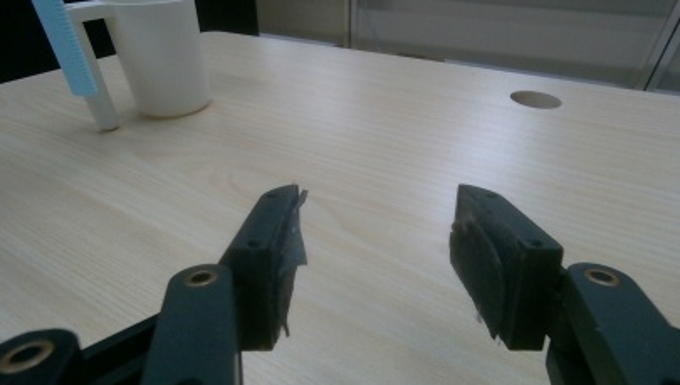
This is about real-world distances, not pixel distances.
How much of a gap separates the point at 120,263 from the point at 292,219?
0.150m

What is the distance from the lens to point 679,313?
166 mm

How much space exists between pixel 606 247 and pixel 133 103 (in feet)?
1.372

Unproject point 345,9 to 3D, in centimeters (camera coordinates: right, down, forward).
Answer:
(2.4, -83.8, 165.4)

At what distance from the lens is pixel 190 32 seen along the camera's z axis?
0.317 meters

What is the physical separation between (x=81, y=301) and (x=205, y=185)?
0.331 ft

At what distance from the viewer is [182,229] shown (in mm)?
216

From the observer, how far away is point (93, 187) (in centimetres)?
25.2

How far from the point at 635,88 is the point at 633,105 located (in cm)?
126.6

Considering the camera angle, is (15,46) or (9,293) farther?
(15,46)

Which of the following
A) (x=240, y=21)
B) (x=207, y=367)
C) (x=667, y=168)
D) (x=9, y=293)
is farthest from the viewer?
(x=240, y=21)

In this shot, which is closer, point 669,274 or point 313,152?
point 669,274

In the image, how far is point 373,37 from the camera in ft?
5.704

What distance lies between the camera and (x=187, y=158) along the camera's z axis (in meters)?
0.281

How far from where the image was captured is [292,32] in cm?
188.2

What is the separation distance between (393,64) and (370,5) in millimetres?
1366

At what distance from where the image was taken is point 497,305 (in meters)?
0.077

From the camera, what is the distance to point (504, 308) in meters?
0.075

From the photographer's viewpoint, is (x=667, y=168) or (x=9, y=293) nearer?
(x=9, y=293)

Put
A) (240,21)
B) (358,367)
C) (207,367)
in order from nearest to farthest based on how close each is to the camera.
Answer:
(207,367), (358,367), (240,21)

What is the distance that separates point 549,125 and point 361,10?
1.564 meters

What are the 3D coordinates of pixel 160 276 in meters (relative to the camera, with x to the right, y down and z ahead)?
(-0.091, 0.043, 0.186)

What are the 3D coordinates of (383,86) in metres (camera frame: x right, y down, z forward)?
(0.050, -0.120, 0.411)
